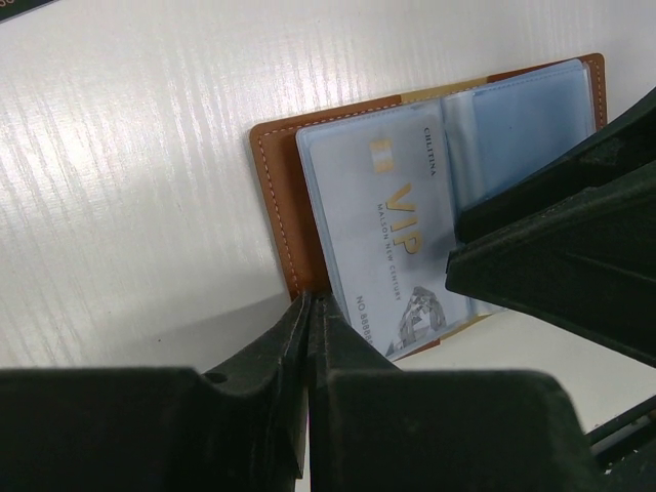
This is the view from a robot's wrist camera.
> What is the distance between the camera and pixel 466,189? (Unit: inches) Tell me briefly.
The range from the camera to pixel 466,189 is 6 inches.
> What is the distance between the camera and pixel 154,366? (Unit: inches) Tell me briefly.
The range from the camera to pixel 154,366 is 5 inches.
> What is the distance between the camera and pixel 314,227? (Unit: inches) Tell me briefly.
The range from the camera to pixel 314,227 is 6 inches.
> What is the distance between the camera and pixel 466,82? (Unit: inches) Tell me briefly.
The range from the camera to pixel 466,82 is 6 inches.
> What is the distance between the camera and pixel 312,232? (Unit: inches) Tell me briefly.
The range from the camera to pixel 312,232 is 6 inches.
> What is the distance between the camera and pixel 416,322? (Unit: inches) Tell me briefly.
The range from the camera to pixel 416,322 is 6 inches.
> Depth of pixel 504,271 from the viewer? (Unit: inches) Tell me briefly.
The depth of pixel 504,271 is 5 inches.
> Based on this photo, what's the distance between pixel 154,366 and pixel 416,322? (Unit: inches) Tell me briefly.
The actual distance between pixel 154,366 and pixel 416,322 is close to 4 inches.
